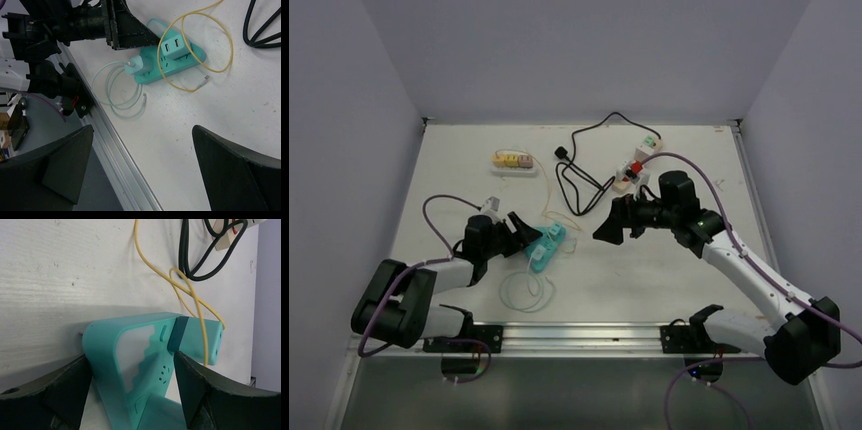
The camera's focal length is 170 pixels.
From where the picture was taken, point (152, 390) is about 15.4cm away.
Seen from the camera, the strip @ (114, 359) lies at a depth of 10.4cm.
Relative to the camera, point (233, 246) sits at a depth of 25.9cm.
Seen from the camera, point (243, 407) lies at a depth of 5.2cm.
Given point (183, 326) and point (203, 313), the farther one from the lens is point (203, 313).
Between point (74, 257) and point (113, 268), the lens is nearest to point (74, 257).
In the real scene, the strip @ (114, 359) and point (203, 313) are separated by 25.8cm, point to point.
